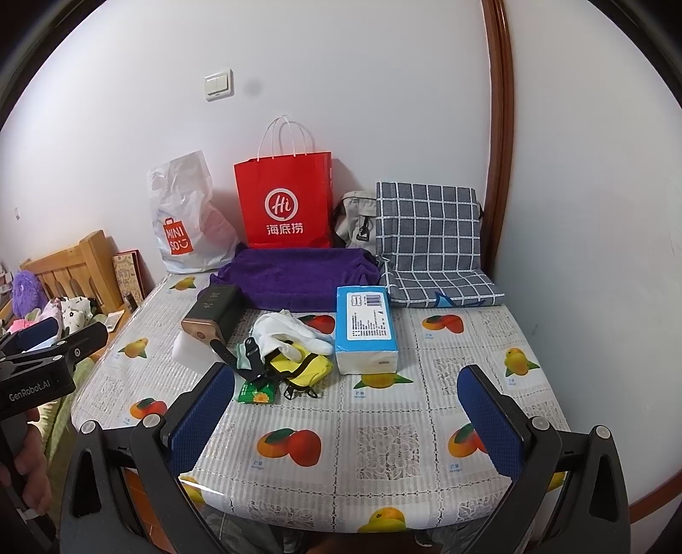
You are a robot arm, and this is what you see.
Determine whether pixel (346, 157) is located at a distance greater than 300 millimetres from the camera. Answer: yes
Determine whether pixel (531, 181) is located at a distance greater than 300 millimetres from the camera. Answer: yes
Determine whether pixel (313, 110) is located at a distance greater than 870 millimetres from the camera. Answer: no
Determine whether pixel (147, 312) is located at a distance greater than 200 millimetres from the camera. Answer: yes
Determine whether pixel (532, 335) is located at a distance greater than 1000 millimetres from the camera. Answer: no
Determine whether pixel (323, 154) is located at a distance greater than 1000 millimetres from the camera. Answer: no
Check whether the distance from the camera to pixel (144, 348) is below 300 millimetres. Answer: no
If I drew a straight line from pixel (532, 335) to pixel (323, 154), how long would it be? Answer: 683 millimetres
